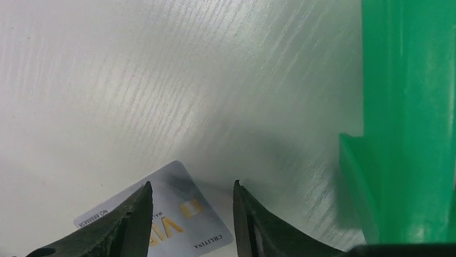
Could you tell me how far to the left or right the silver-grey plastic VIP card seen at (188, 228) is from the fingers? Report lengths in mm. Approximately 3 mm left.
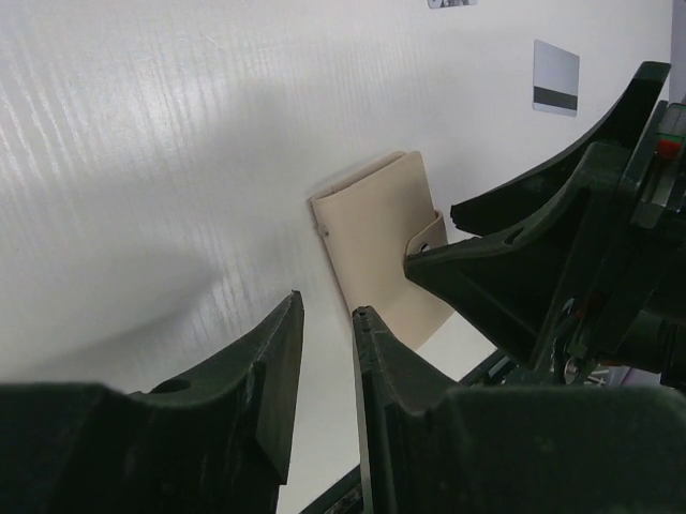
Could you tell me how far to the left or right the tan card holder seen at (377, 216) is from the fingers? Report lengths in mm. Approximately 23 mm right.
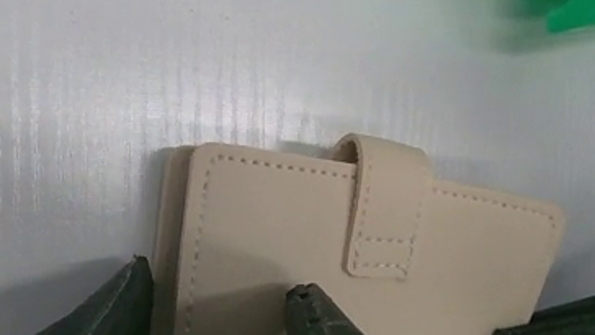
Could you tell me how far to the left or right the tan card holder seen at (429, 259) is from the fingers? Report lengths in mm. Approximately 52 mm right.
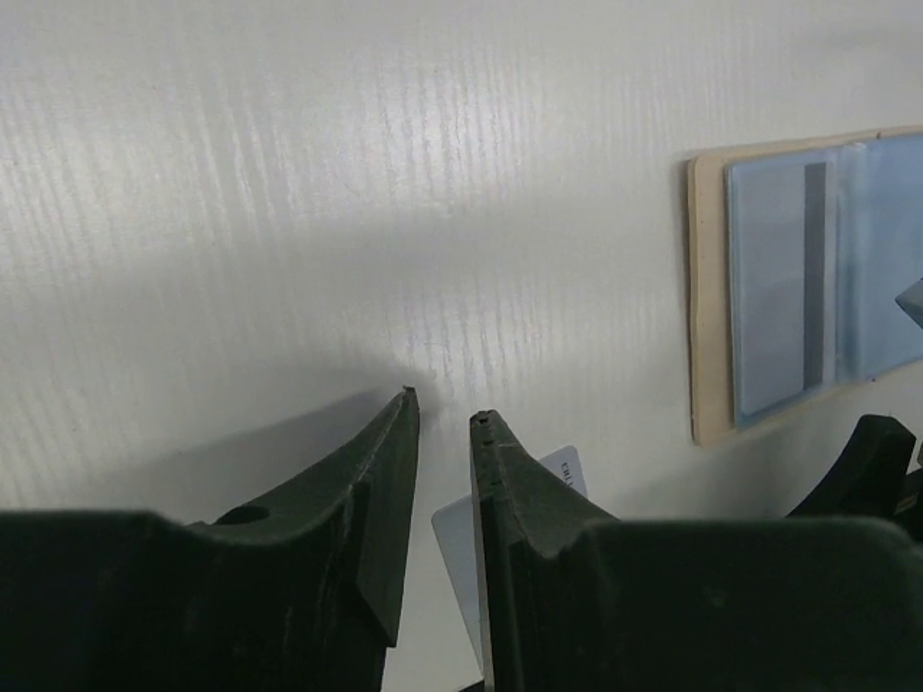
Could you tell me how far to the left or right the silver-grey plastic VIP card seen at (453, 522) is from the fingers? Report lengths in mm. Approximately 3 mm right.
